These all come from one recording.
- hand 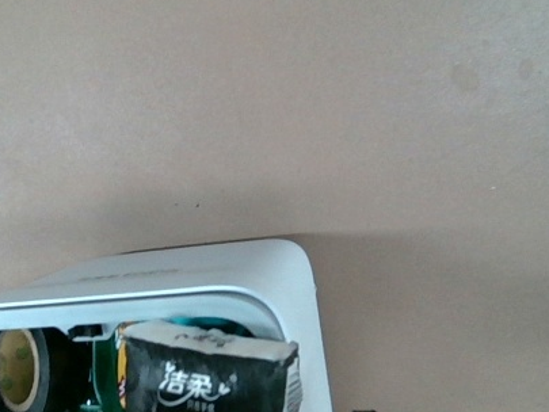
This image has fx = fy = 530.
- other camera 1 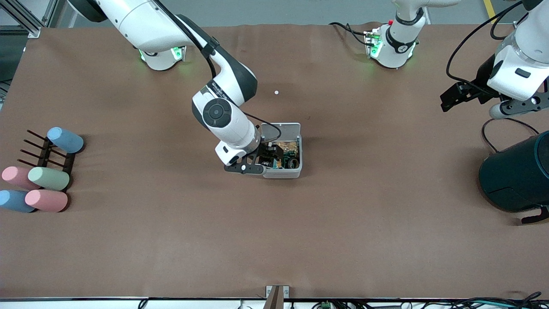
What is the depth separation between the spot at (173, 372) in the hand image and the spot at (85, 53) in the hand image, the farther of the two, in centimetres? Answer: approx. 13.5 centimeters
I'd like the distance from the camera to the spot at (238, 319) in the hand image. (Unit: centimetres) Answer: approx. 17.3 centimeters
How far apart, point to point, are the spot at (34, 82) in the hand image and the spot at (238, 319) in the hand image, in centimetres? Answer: approx. 21.1 centimeters
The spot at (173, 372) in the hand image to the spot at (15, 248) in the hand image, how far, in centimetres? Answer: approx. 21.0 centimeters
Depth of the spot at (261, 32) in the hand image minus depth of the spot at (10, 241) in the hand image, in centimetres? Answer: approx. -4.3 centimeters
